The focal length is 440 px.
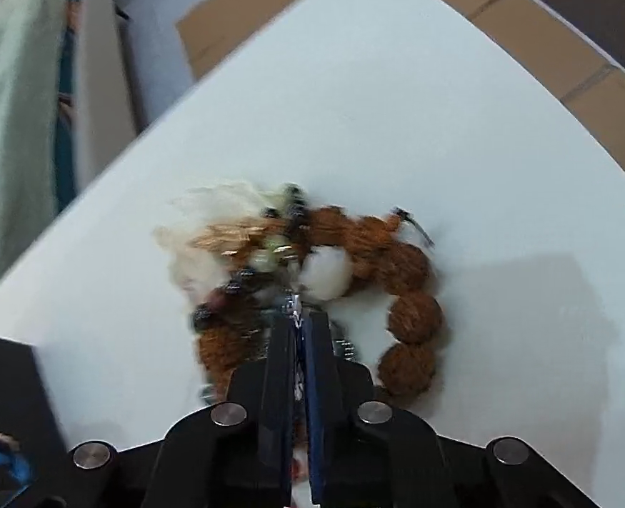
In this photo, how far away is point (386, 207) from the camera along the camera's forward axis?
170mm

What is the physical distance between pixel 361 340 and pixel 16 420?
208 mm

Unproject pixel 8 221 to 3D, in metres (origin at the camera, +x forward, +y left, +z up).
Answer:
(0.435, 0.361, 0.032)

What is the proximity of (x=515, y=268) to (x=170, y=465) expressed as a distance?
0.401 feet

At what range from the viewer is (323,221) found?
162 mm

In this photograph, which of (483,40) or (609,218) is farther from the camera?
(483,40)

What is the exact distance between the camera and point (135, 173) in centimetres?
26.0

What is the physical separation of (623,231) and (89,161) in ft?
2.388

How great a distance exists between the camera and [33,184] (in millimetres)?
504

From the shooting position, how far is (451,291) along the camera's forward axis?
149mm

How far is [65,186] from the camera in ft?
1.925

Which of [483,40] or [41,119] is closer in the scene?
[483,40]

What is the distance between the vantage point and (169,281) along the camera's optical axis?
0.218 meters

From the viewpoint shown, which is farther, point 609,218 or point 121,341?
point 121,341

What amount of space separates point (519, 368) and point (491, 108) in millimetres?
98

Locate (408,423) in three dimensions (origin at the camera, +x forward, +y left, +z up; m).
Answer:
(0.077, -0.018, -0.032)

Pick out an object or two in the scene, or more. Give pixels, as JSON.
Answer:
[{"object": "brown bead bracelet", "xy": [401, 289]}]

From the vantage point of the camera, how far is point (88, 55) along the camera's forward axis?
86.3 cm
